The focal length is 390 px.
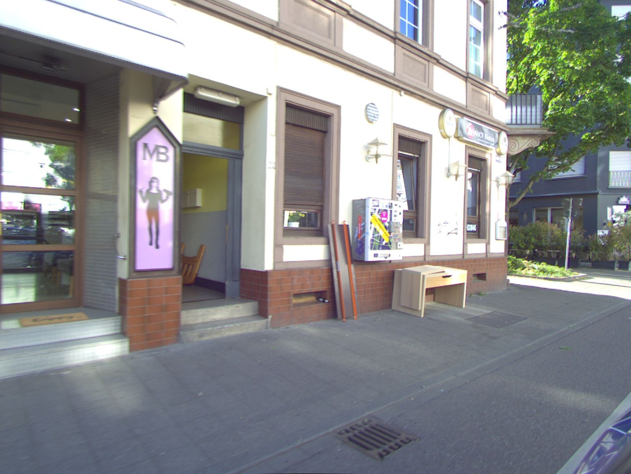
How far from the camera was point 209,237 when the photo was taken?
7186 millimetres

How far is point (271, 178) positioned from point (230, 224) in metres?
0.97

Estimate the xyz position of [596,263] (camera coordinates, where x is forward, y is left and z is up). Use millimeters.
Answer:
(19935, -14080, -1276)

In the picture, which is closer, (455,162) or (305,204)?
(305,204)

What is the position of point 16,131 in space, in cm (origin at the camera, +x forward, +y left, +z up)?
(460, 358, 122)

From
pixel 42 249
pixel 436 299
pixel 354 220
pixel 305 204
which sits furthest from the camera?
pixel 436 299

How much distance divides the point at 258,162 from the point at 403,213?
3.55 metres

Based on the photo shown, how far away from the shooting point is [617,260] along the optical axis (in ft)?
63.6

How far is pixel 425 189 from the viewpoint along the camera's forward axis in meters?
8.29

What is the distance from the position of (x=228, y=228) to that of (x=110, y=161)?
1.89 metres

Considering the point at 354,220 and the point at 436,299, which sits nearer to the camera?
the point at 354,220

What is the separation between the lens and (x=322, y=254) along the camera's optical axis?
21.0 ft

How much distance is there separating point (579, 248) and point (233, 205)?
826 inches

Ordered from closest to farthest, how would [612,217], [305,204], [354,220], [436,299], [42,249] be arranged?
[42,249] → [305,204] → [354,220] → [436,299] → [612,217]

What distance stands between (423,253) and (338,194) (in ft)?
8.66

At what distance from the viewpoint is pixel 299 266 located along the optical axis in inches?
234

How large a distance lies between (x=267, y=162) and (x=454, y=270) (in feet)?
13.6

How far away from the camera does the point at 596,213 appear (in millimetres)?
23251

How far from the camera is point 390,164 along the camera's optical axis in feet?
24.5

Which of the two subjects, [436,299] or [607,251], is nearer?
[436,299]

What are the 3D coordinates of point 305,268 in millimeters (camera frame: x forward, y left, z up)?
(6002, 156, -455)

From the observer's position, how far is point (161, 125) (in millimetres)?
4571

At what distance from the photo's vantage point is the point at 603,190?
75.4ft
